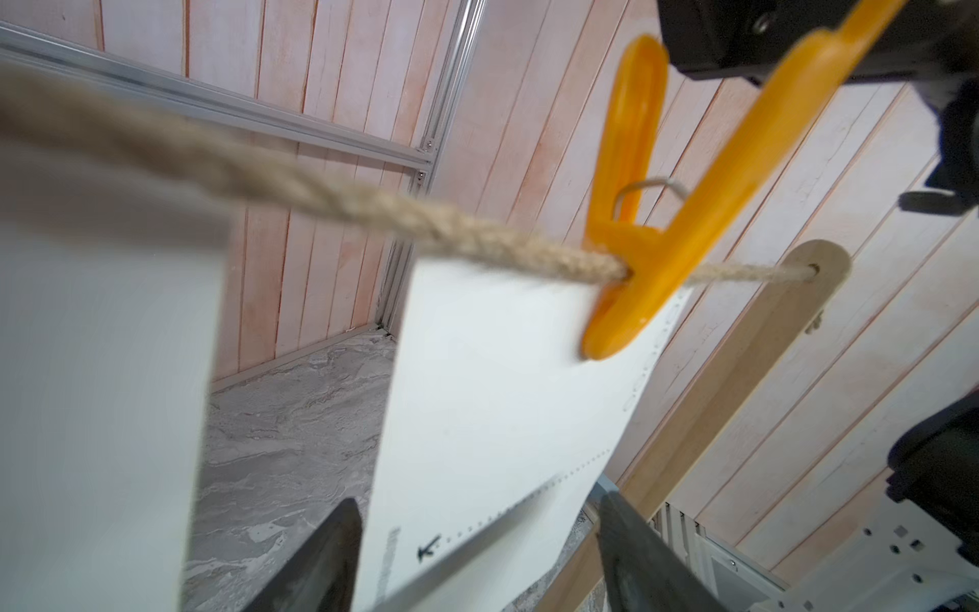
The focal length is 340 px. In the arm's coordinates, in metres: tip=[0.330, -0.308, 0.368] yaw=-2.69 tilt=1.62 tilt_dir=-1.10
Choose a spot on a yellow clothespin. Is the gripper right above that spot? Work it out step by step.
Yellow clothespin: pixel (661, 238)
Spot straight below the gripper: (481, 506)
Gap right in the image: about 0.009 m
Gap up in the image: about -0.003 m
Image right, in the arm's axes = (cos(yaw), sin(yaw)) = (cos(-2.69), sin(-2.69)) = (-0.900, -0.436)
Image up, in the arm's axes = (-sin(yaw), cos(yaw)) = (0.436, -0.900)
Move = gap right * image right + gap up * image up = 0.009 * (-0.900, -0.436) + (-0.003) * (0.436, -0.900) = (-0.009, -0.001) m
Goal = tip + move = (0.330, -0.308) + (-0.009, -0.001) = (0.321, -0.309) m
Length of the move = sqrt((-0.009)^2 + (-0.001)^2) = 0.009 m
Lined up (within 0.02 m)? 0.009 < 0.02, so yes
